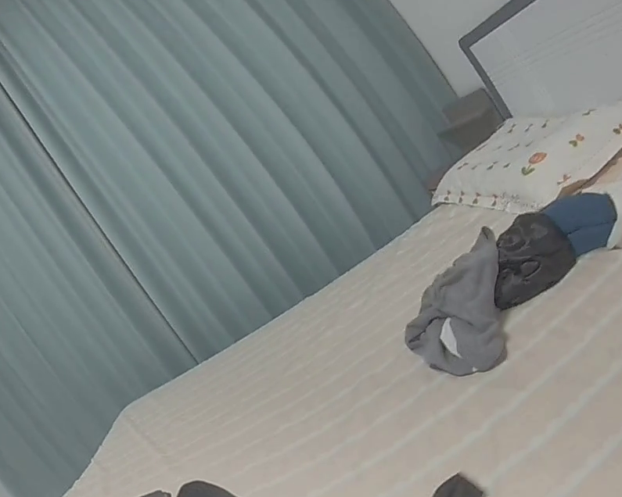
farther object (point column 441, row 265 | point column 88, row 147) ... point column 88, row 147
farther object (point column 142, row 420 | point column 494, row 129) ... point column 494, row 129
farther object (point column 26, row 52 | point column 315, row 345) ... point column 26, row 52
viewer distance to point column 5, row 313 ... 6 feet
